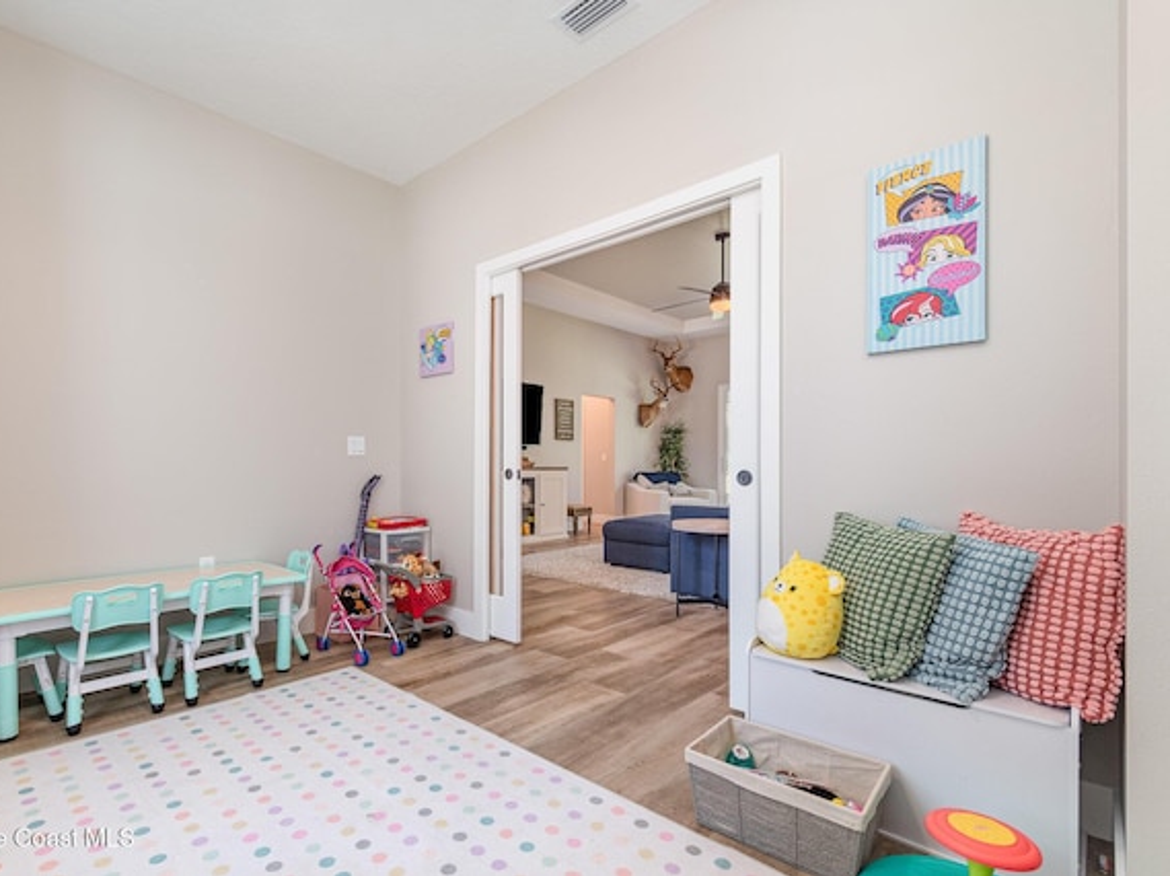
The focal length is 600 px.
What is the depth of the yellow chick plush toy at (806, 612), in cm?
181.5
